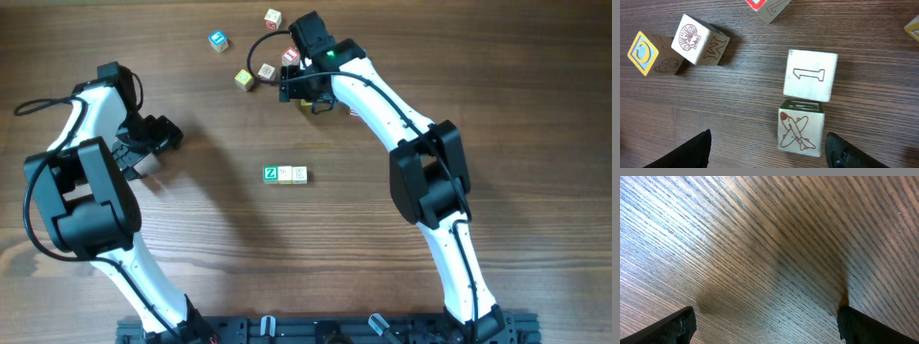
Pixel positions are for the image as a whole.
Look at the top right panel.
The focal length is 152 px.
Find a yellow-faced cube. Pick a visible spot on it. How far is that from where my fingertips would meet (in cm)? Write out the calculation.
Where the fingertips would meet: pixel (767, 139), depth ≈ 9.5 cm
Yellow-faced cube: pixel (645, 53), depth ≈ 13.1 cm
Ahead = object depth − fingertip depth = 13.1 − 9.5 = 3.6 cm
Right of the fingertips ≈ -10.6 cm
Down from the fingertips ≈ -6.1 cm
Total distance = √(ahead² + right² + down²) = √(3.6² + (-10.6)² + (-6.1)²) = 12.7 cm
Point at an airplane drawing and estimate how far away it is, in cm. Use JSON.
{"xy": [795, 128], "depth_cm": 9.9}
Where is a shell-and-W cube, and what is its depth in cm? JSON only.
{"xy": [700, 39], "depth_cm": 11.5}
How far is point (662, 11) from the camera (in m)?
0.16
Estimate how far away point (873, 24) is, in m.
0.11
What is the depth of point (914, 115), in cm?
10.6
